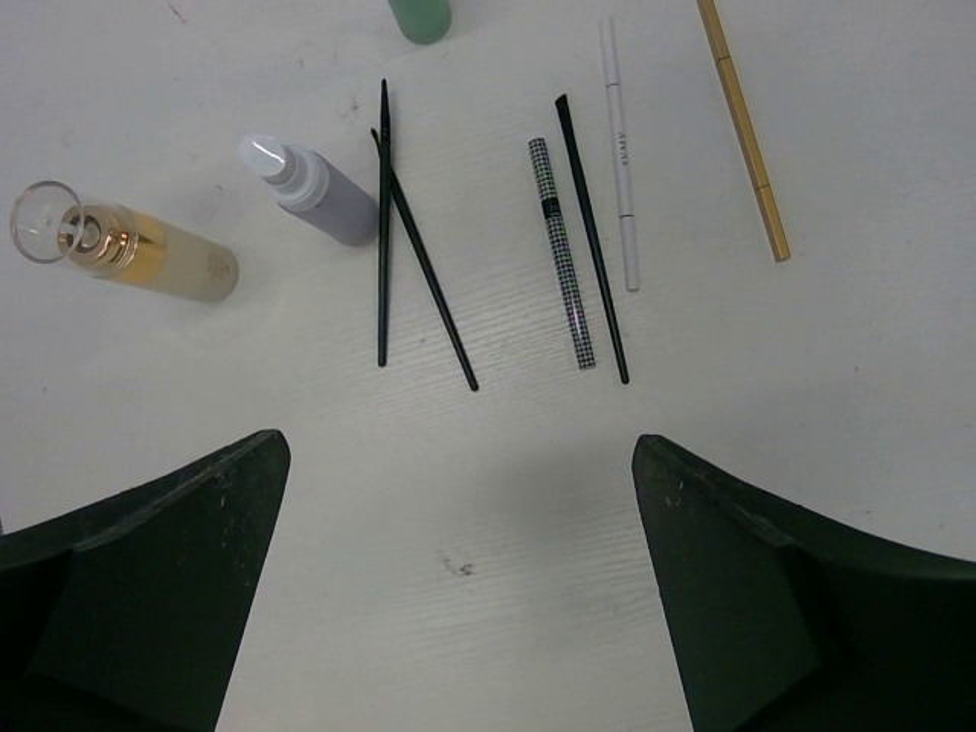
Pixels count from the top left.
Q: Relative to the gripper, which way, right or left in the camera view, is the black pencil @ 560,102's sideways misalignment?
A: right
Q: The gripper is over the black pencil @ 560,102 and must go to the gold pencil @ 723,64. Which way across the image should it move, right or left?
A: right
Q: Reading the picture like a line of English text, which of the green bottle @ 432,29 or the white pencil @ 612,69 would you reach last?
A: the white pencil
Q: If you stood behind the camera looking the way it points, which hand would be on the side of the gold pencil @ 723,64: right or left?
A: right
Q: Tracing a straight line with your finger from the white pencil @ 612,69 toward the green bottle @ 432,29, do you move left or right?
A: left
